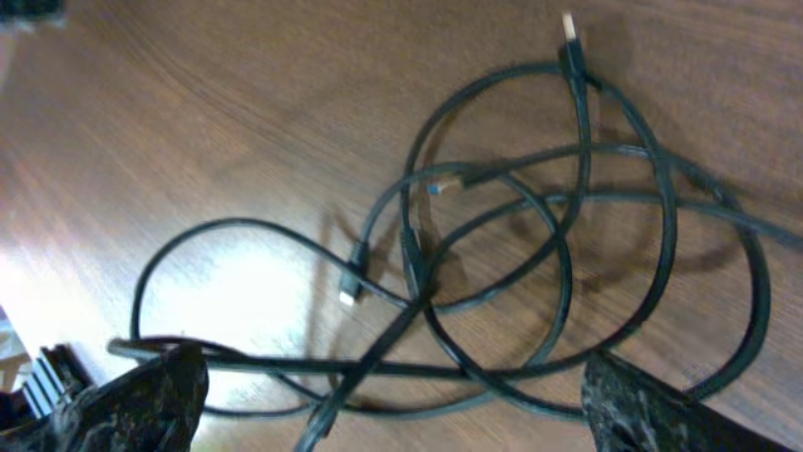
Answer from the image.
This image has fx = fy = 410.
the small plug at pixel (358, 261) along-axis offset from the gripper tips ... 16.4 cm
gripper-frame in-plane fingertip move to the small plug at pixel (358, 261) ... 2.7 cm to the left, 6.4 cm down
